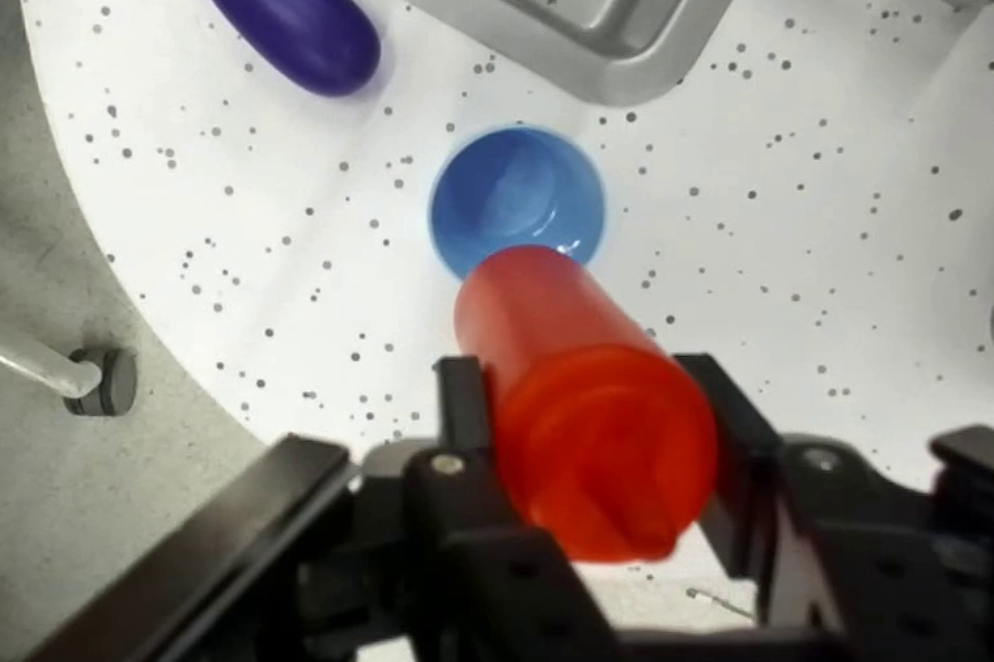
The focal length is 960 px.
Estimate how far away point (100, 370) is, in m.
0.882
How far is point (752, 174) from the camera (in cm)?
31.8
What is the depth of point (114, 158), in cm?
32.2
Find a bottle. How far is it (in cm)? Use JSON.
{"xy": [608, 449], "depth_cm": 14.1}
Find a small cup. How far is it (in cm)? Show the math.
Location: (521, 183)
Opposite edges: (430, 210), (602, 188)
Size in pixels = √((602 - 430)² + (210 - 188)²) = 173 px
Physical size ≈ 4.6 cm
Depth = focal length × physical size / size in pixels = 960 × 4.6 / 173 = 25.5 cm
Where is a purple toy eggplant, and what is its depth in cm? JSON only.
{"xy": [275, 5], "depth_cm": 28.5}
